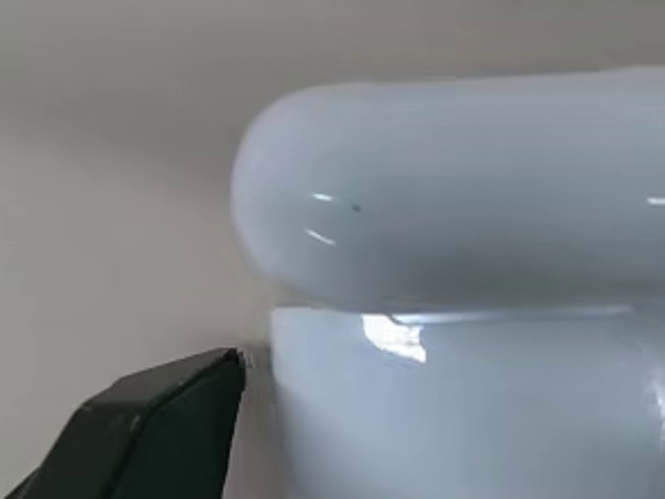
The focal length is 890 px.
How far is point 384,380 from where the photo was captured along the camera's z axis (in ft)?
0.281

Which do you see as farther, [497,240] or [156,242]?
[156,242]

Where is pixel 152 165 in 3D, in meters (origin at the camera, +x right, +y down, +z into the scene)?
(-0.021, -0.009, 0.109)

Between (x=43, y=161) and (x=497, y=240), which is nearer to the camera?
(x=497, y=240)

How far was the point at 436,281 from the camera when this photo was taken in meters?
0.080

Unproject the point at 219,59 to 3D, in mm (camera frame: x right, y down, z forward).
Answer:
(-13, -22, 110)

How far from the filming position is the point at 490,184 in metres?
0.075

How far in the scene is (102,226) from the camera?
109 mm

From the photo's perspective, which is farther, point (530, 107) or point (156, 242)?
point (156, 242)

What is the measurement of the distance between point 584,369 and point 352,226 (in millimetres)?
26

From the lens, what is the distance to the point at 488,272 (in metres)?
0.079

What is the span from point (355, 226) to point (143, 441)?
25mm

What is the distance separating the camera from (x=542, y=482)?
0.082 metres

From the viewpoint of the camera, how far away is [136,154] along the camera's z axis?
0.359ft

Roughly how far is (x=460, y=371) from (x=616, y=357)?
0.049 ft

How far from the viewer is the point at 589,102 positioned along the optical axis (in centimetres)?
7.6

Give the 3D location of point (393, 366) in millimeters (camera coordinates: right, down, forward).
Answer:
(6, 11, 86)

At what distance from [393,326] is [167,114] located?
0.136 ft

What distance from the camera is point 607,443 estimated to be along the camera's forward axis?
0.081 m

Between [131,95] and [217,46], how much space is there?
12mm
